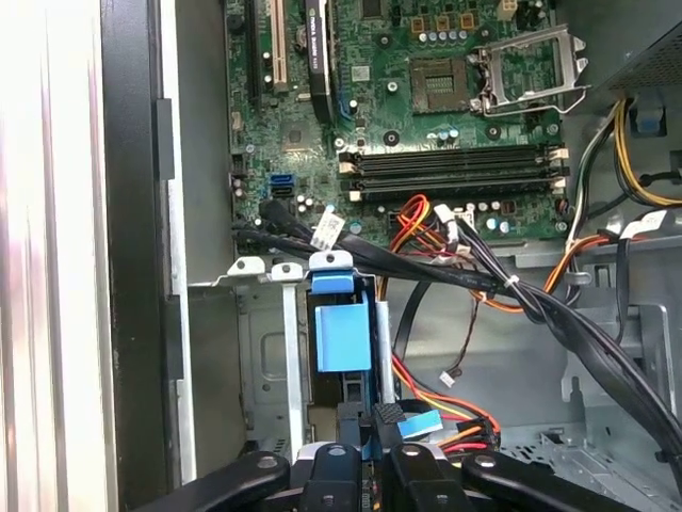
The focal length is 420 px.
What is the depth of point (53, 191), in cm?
34.0
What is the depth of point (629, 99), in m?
0.30
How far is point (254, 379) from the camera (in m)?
0.32
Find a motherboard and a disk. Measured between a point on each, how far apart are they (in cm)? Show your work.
Motherboard: pixel (426, 108), depth ≈ 31.4 cm
Disk: pixel (341, 337), depth ≈ 16.9 cm
Gap across the image ≈ 15.8 cm
Depth gap = 31.4 - 16.9 = 14.5 cm
Distance = √(gap across the image² + depth gap²) = √(15.8² + 14.5²) = 21.4 cm
